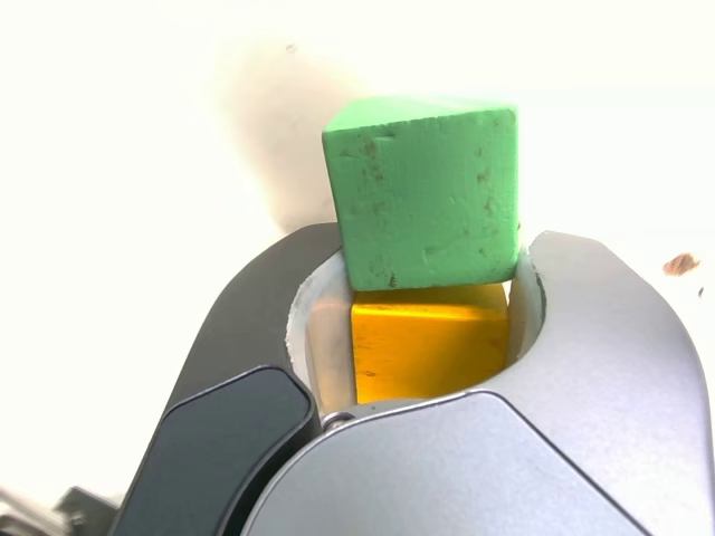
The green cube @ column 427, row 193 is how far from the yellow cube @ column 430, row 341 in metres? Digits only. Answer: 0.037
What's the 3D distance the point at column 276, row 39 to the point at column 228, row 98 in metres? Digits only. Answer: 0.027
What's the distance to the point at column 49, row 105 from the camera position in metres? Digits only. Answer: 0.166
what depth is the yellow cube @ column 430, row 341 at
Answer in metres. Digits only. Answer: 0.105
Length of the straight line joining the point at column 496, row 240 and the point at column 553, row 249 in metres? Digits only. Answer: 0.012
